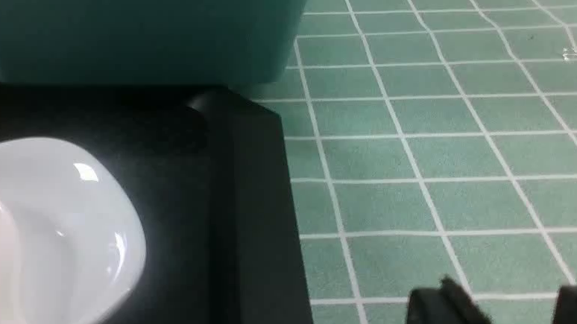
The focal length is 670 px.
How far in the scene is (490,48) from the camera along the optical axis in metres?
0.471

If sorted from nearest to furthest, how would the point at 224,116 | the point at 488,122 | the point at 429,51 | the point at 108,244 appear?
the point at 108,244 → the point at 224,116 → the point at 488,122 → the point at 429,51

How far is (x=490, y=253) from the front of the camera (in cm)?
31.3

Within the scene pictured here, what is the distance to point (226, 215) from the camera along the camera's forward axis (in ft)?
0.961

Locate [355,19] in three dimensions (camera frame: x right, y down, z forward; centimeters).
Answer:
(4.9, -10.5, 49.9)

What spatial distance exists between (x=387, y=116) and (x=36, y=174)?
200 millimetres

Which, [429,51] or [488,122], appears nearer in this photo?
[488,122]

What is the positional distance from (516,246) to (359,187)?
7.8 centimetres

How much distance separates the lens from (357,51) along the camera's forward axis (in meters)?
0.460

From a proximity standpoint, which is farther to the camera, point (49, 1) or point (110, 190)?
point (49, 1)

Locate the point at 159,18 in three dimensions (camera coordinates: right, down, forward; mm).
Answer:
(-67, -75, 349)

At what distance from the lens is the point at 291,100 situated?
1.332 ft

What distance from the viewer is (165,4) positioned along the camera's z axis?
341 mm

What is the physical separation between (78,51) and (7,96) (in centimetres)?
5.4

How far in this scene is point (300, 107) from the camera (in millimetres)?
401

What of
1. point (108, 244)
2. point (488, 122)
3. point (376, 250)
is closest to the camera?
point (108, 244)

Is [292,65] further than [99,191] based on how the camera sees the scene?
Yes

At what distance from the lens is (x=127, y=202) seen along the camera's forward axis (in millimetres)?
289

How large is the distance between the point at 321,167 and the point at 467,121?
100 mm

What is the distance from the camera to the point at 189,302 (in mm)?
276

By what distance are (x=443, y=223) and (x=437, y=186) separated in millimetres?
28

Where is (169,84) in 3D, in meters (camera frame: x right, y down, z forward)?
(-0.069, -0.045, 0.388)

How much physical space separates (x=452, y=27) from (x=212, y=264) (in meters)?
0.291
